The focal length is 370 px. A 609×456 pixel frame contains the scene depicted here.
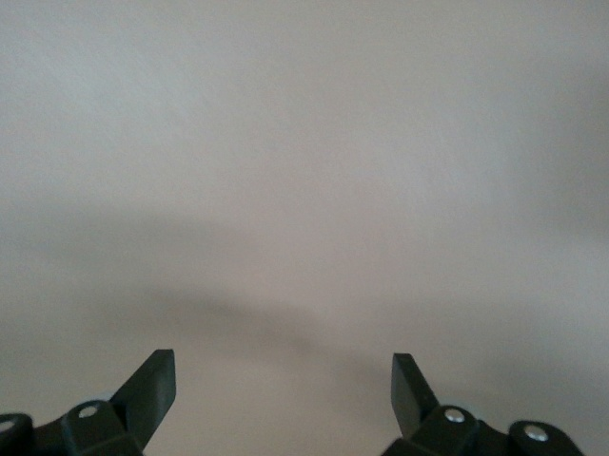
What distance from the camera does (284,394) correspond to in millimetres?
273

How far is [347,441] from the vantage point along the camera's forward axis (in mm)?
275

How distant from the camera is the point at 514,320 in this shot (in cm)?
26.3

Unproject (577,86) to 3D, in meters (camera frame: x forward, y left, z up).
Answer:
(0.249, -0.183, 0.099)

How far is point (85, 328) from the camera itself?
27.4 cm

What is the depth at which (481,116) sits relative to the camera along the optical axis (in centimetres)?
25.2

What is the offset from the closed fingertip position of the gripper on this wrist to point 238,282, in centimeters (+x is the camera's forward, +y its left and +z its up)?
(10.3, 4.0, 2.6)

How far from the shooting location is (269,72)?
0.255m

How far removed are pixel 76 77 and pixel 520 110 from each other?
1.020 feet

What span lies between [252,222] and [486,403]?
0.217 metres

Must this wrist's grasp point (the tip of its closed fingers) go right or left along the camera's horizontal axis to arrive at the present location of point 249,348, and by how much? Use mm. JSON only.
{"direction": "left", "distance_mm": 32}

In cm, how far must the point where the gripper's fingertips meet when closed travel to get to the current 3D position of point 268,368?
11.6

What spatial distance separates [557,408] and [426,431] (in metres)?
0.240

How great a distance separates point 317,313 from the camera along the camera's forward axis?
268 mm

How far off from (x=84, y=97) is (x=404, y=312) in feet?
0.905

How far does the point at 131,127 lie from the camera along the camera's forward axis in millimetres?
261

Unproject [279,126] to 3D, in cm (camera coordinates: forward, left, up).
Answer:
(25.7, 2.0, 7.4)

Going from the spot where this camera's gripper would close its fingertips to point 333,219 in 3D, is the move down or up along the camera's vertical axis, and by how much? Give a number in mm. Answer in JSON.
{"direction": "up", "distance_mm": 71}

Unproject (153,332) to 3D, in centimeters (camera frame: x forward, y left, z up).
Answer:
(27.3, 11.4, -7.4)

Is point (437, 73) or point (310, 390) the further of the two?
point (310, 390)

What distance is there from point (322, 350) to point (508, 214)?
6.46 inches

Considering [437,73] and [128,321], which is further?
[128,321]

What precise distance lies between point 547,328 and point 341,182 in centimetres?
18.2

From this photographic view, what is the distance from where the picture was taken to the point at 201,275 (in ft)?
0.879
